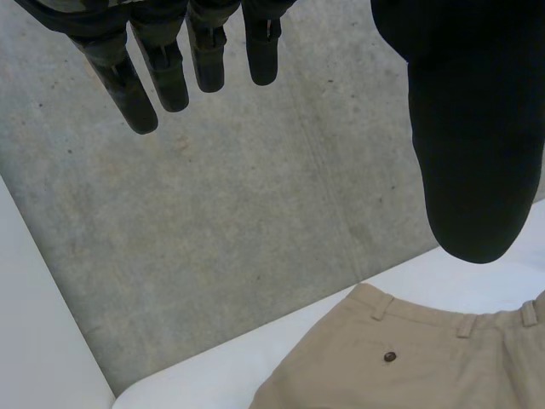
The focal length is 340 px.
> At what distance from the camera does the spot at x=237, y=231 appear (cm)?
68.5 cm from the camera.
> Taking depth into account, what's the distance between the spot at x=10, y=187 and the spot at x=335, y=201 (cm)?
62.6 cm or so.
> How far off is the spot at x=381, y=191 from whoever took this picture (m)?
0.726 m, roughly.
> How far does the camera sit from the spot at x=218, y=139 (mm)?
659 mm.
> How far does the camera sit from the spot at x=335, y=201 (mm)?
Roughly 713 mm from the viewpoint.
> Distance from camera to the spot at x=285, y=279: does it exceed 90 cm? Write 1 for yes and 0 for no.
0
